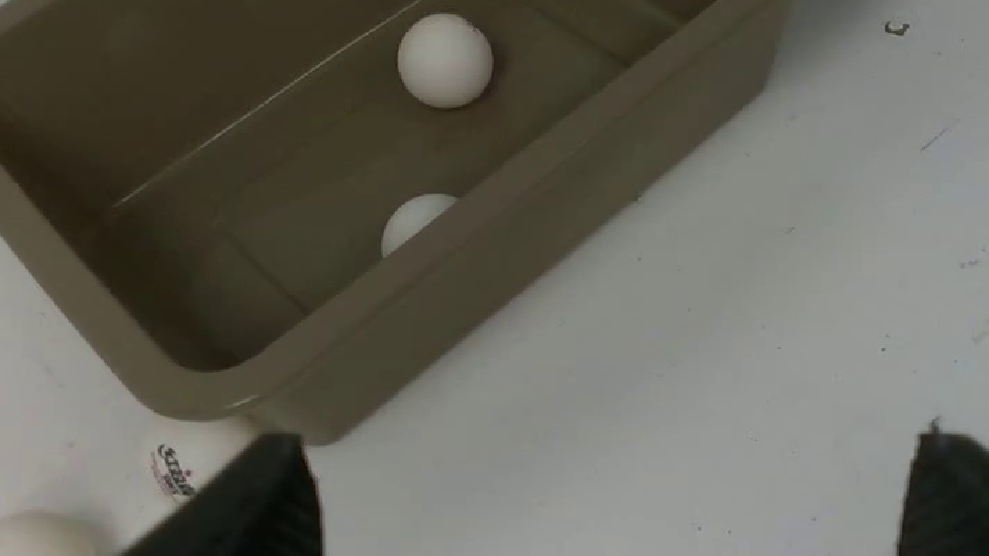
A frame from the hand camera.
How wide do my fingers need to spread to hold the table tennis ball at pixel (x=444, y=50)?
I'd say 4.0 centimetres.

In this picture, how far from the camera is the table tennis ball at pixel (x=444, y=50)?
52.5 centimetres.

